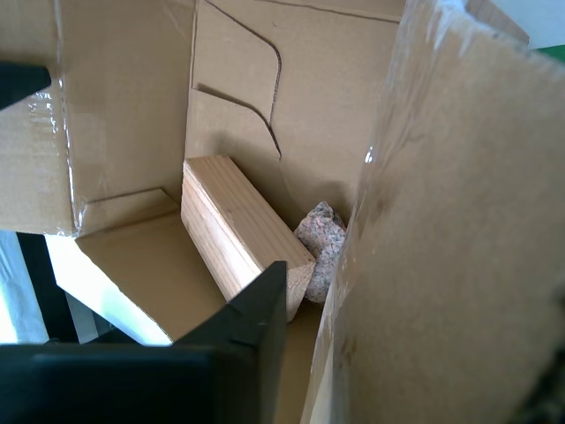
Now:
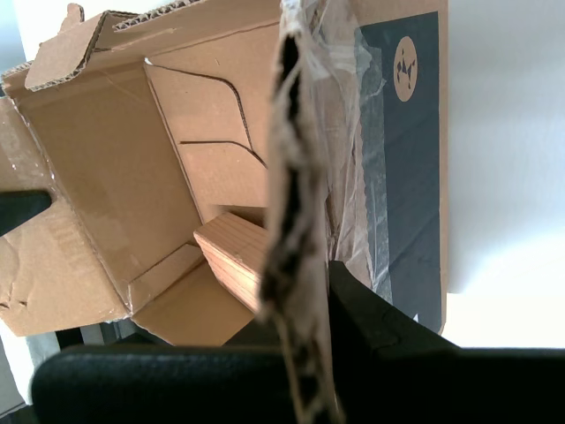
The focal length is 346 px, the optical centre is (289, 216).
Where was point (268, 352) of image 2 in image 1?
on the gripper
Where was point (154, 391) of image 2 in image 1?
on the gripper
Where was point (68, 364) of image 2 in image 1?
on the gripper
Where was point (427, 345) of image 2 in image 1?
on the gripper
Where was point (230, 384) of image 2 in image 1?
on the gripper
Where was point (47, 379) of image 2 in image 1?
on the gripper
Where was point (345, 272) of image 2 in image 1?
on the gripper
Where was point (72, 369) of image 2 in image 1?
on the gripper
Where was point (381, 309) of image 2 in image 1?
on the gripper
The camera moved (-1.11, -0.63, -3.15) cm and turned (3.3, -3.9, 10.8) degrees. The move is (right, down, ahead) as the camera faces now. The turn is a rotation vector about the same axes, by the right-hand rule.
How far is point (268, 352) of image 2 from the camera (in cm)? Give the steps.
Match in image 1: it moves with the camera, so can't triangulate
Depth ≈ 3.6 cm
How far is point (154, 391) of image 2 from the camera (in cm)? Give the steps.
Match in image 1: it moves with the camera, so can't triangulate
Depth ≈ 3.6 cm
